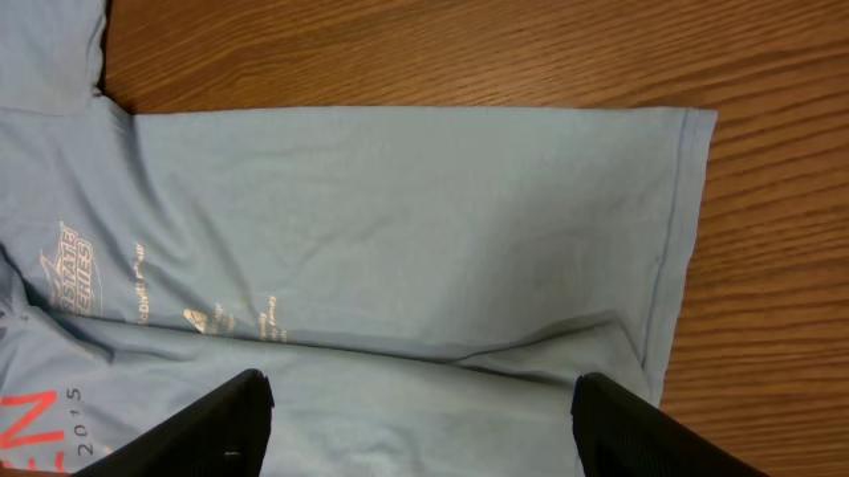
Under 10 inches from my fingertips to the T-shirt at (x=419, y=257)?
Yes.
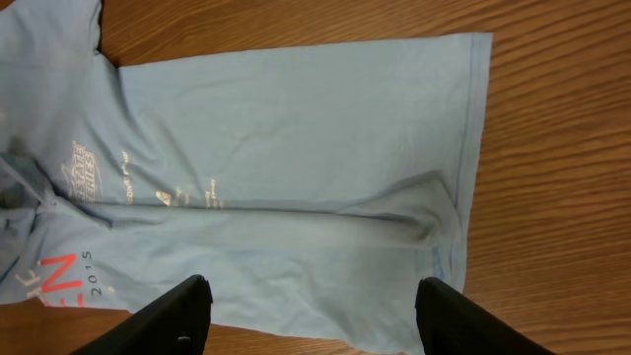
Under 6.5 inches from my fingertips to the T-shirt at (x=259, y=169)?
No.
